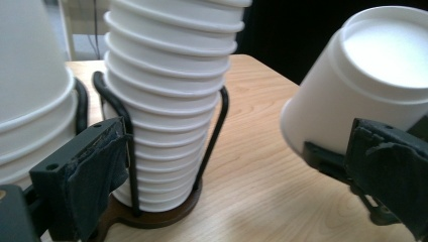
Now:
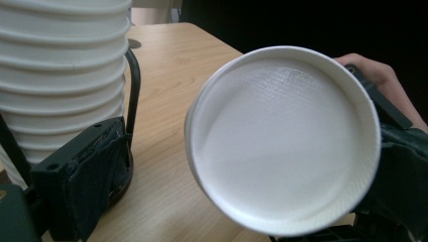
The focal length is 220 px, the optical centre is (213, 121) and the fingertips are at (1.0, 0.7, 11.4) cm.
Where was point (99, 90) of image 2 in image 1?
[199, 115]
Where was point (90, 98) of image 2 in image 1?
[192, 121]
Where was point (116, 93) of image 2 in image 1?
[208, 118]
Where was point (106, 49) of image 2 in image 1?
[214, 82]
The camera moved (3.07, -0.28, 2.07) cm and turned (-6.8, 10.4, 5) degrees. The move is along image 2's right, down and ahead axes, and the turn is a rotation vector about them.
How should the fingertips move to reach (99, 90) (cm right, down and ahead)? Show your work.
In image 1: (199, 115)
Lens distortion: small
With the camera's turn undone = (199, 115) rotated by (6.8, -10.4, -5) degrees = (156, 91)
Shift in x = 156 - 99 = 57 px
Pixels from centre = 156 - 213 = -57 px
Depth = (focal length * move right - pixels from centre * move ahead) / shift = (220 * 3.07 - (-57) * 2.07) / 57 = (675.4 - (-117.99)) / 57 = 793.39 / 57 = 13.9 cm
Right of the camera = (x - centre x) * depth / focal length = (99 - 213) * 13.9 / 220 = -7.2 cm
Down from the camera = (y - centre y) * depth / focal length = (90 - 121) * 13.9 / 220 = -2.0 cm
From the fingertips = (right, down, depth) - fingertips = (-7.2, -2.0, 13.9) - (1.0, 0.7, 11.4) = (-8.2, -2.7, 2.5) cm
Between the fingers? no
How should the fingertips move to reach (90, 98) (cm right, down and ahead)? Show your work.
In image 1: (192, 121)
Lens distortion: small
With the camera's turn undone = (192, 121) rotated by (6.8, -10.4, -5) degrees = (149, 98)
Shift in x = 149 - 90 = 59 px
Pixels from centre = 149 - 213 = -64 px
Depth = (focal length * move right - pixels from centre * move ahead) / shift = (220 * 3.07 - (-64) * 2.07) / 59 = (675.4 - (-132.48)) / 59 = 807.88 / 59 = 13.7 cm
Right of the camera = (x - centre x) * depth / focal length = (90 - 213) * 13.7 / 220 = -7.7 cm
Down from the camera = (y - centre y) * depth / focal length = (98 - 121) * 13.7 / 220 = -1.4 cm
From the fingertips = (right, down, depth) - fingertips = (-7.7, -1.4, 13.7) - (1.0, 0.7, 11.4) = (-8.7, -2.1, 2.3) cm
Between the fingers? no
